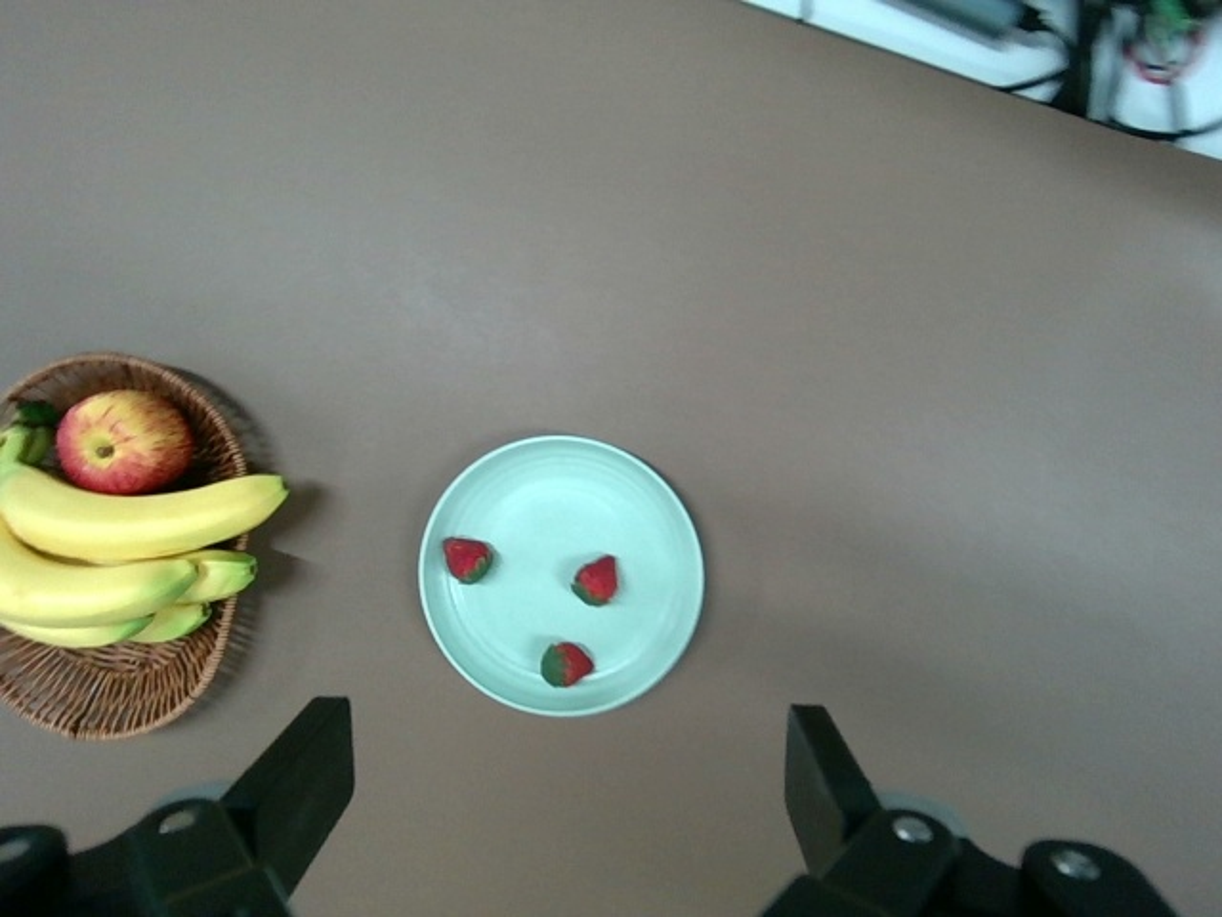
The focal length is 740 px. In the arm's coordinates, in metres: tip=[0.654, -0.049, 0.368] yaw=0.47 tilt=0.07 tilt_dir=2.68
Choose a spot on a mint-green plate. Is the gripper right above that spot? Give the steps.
Mint-green plate: at (554, 501)
Spot straight below the gripper: (626, 537)
Gap right in the picture ≈ -0.052 m
Gap up in the picture ≈ 0.026 m
Picture right, in the arm's axes = (cos(yaw), sin(yaw)) = (cos(0.47), sin(0.47)) = (0.892, 0.453)
Picture up, in the arm's axes = (-sin(yaw), cos(yaw)) = (-0.453, 0.892)
Move = gap right * picture right + gap up * picture up = -0.052 * (0.892, 0.453) + 0.026 * (-0.453, 0.892) = (-0.058, 0.000) m
Goal = tip + move = (0.654, -0.049) + (-0.058, 0.000) = (0.596, -0.049) m
Distance to move = sqrt((-0.058)^2 + 0.000^2) = 0.058 m
Lined up (within 0.02 m)? 0.058 >= 0.02, so no
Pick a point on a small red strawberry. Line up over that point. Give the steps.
Small red strawberry: at (468, 558)
Spot straight below the gripper: (626, 537)
Gap right in the picture ≈ -0.110 m
Gap up in the picture ≈ -0.011 m
Picture right, in the arm's axes = (cos(yaw), sin(yaw)) = (cos(0.47), sin(0.47)) = (0.892, 0.453)
Picture up, in the arm's axes = (-sin(yaw), cos(yaw)) = (-0.453, 0.892)
Move = gap right * picture right + gap up * picture up = -0.110 * (0.892, 0.453) + (-0.011) * (-0.453, 0.892) = (-0.093, -0.060) m
Goal = tip + move = (0.654, -0.049) + (-0.093, -0.060) = (0.561, -0.109) m
Distance to move = sqrt((-0.093)^2 + (-0.060)^2) = 0.111 m
Lined up before moving (within 0.02 m)? 0.111 >= 0.02, so no
